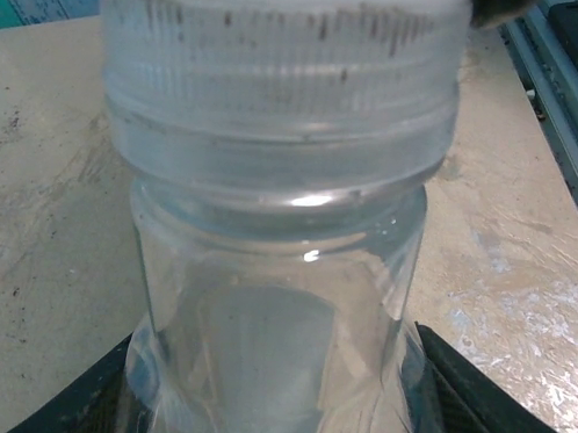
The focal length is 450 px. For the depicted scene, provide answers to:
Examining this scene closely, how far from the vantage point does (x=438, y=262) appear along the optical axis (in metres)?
0.226

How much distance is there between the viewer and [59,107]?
411mm

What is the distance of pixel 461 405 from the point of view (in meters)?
0.069

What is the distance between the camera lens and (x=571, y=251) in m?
0.218

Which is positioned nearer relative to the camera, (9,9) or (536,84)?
(536,84)

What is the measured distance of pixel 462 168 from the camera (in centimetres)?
26.8

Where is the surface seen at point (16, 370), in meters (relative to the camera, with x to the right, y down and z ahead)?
(-0.136, 0.077, 0.225)

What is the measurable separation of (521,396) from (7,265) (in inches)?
11.26

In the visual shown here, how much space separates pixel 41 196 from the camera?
0.321 metres

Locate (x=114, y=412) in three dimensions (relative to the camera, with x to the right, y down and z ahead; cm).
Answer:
(-2.8, 3.2, 7.4)

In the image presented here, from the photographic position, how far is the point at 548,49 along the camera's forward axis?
0.344m

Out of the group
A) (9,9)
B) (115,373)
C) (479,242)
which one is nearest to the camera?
(115,373)

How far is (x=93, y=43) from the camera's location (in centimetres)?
50.6

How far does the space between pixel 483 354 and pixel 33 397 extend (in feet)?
0.671

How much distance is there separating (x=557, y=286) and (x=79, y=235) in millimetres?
267

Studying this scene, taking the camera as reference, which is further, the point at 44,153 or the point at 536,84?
the point at 44,153

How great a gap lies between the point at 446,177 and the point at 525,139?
58 mm

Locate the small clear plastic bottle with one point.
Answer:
(276,298)
